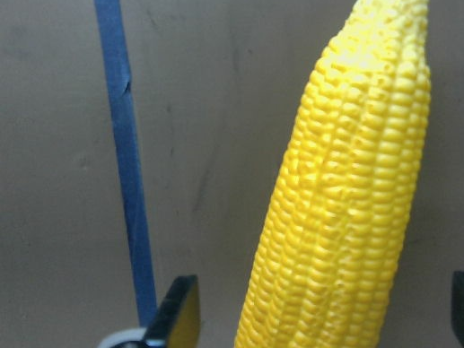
How far from the tips of my gripper is the corn at (328, 253)?
0.038 m.
